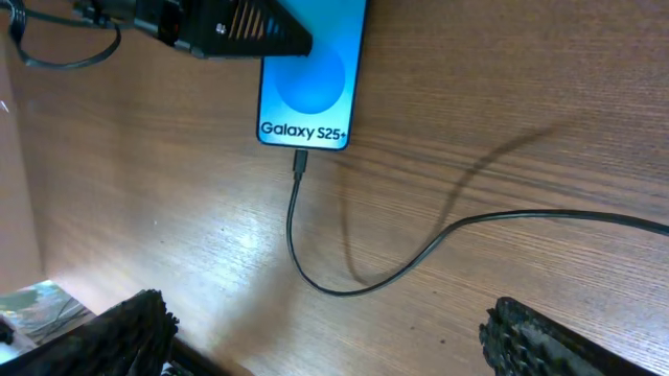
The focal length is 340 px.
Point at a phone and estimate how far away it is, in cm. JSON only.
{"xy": [307, 84], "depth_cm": 26.2}
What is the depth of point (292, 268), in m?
0.357
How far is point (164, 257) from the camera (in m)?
0.488
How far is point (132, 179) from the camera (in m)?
0.498
